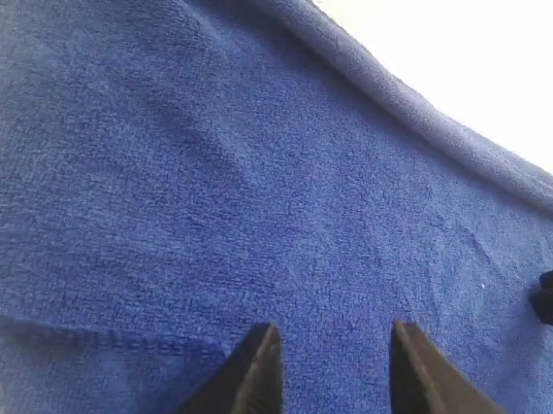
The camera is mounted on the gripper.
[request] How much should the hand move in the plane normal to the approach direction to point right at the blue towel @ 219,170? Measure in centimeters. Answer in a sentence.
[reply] Go 3.9 centimeters left and 2.8 centimeters up.
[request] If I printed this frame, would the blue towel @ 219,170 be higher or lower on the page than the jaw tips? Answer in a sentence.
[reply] The blue towel @ 219,170 is higher in the frame.
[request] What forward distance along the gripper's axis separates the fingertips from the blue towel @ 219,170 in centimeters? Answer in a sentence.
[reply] It's 6.9 centimeters.
